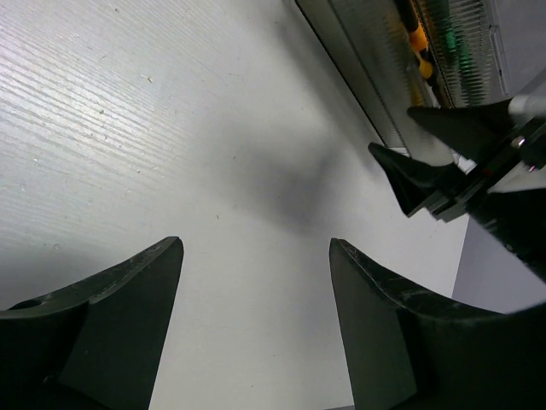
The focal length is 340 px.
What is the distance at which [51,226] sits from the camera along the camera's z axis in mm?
213

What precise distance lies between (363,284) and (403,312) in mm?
28

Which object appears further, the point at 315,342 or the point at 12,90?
the point at 315,342

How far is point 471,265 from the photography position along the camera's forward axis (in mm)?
789

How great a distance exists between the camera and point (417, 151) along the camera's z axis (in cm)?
42.0

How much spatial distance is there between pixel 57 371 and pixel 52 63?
0.206 metres

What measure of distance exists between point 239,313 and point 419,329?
281mm

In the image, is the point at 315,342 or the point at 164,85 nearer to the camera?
the point at 164,85

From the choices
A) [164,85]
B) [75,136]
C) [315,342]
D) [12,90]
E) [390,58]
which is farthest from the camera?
[315,342]

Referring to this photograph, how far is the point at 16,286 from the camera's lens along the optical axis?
0.204 meters

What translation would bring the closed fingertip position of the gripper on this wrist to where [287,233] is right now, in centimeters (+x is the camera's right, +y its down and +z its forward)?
(2.7, 1.0, 21.0)

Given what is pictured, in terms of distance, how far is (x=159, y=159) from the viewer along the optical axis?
25.6 cm

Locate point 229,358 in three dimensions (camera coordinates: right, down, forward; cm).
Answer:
(-3.6, 14.6, 32.4)

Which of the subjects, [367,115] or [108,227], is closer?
[108,227]

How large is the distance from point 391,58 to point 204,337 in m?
0.321

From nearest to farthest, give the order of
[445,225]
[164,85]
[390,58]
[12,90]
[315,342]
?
[12,90], [164,85], [390,58], [315,342], [445,225]

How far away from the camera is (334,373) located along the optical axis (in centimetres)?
45.1

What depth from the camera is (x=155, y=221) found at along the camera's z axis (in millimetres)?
259

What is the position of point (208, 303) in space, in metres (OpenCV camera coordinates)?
(-0.052, 0.086, 0.301)

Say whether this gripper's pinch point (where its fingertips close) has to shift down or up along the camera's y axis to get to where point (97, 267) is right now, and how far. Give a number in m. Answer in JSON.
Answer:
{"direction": "down", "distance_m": 0.025}

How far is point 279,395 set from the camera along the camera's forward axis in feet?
1.242

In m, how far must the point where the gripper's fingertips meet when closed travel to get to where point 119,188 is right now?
0.138

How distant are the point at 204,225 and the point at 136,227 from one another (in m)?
0.058

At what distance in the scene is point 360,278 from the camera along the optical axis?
3.93 inches

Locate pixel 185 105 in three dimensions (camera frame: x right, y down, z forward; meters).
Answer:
(-0.064, -0.082, 0.266)

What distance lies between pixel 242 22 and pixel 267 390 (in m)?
0.371

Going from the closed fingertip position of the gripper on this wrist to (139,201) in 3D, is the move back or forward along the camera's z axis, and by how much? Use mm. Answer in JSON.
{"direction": "forward", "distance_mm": 100}
